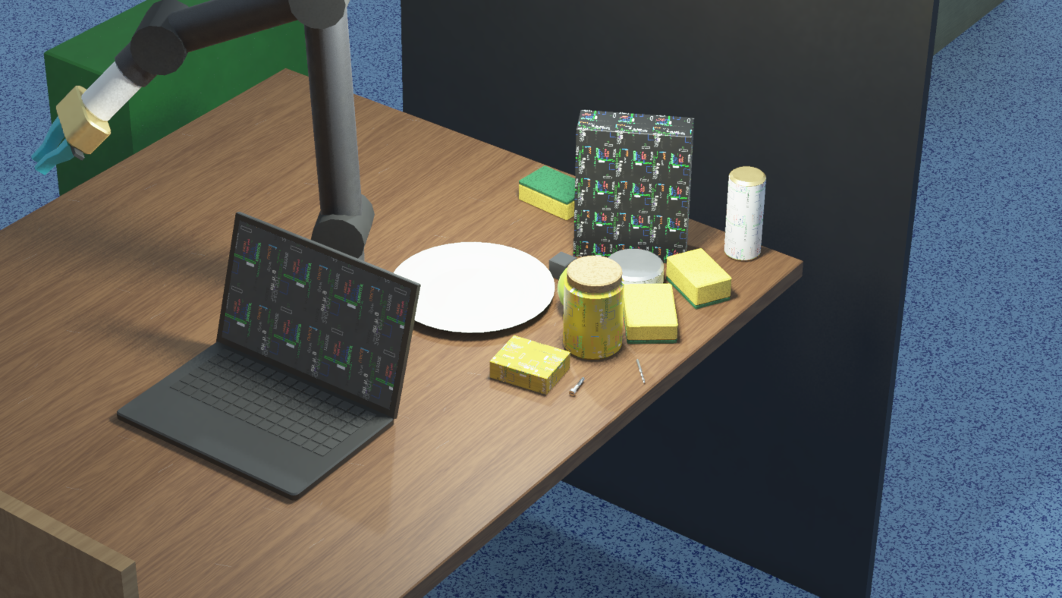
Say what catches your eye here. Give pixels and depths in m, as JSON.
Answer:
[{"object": "cube", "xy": [560, 264], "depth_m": 3.445}, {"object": "plate", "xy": [477, 286], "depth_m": 3.438}]

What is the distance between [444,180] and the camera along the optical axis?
369.4 cm

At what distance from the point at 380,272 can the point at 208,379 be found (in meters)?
0.294

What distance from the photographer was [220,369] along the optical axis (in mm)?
3242

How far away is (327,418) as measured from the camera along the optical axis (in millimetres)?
3151

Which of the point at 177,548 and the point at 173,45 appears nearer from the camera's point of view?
the point at 177,548

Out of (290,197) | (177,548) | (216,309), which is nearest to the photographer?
(177,548)

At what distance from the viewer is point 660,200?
3445mm

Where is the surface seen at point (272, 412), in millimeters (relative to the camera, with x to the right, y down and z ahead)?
(-341, 150, 3162)

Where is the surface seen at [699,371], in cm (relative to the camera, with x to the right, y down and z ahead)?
(29.4, 12.7, 419.3)

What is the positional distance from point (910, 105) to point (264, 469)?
122.0cm

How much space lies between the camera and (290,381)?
10.566 ft

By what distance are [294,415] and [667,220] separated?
0.651 meters

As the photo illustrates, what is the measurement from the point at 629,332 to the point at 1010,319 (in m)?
1.910

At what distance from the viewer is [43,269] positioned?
346.9 centimetres

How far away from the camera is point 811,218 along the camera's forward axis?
388.8 cm

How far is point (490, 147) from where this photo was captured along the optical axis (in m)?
3.782

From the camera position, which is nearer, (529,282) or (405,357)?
(405,357)
